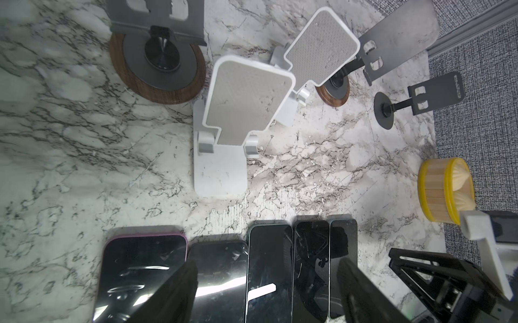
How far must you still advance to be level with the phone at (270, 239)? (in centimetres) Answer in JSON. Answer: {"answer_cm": 11.8}
